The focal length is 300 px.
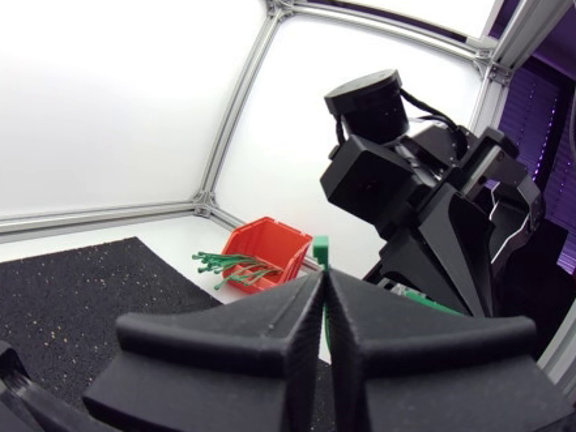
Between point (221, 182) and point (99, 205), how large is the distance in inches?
17.36

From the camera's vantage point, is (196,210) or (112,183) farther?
(196,210)

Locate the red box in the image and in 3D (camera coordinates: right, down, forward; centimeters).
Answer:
(269,244), at (-4.9, 7.7, 78.8)

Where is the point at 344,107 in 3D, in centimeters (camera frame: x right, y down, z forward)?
(4.2, -8.4, 21.5)

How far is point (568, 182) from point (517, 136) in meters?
0.636

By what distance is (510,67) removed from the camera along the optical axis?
535 mm

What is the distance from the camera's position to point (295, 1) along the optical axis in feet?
2.586

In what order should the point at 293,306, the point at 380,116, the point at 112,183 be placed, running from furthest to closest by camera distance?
the point at 112,183 > the point at 380,116 > the point at 293,306

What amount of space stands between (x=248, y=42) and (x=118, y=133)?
0.514 m

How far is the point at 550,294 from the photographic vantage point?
91.8 centimetres

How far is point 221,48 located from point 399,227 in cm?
81.0

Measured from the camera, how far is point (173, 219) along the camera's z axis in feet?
2.833

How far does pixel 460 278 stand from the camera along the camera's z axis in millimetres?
129

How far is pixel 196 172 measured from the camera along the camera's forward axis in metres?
0.944

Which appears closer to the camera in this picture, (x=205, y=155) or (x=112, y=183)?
(x=112, y=183)

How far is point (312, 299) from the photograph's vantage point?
0.075 m

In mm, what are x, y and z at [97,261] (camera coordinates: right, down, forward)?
(-376, 94, 490)

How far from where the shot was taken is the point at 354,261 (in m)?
0.843
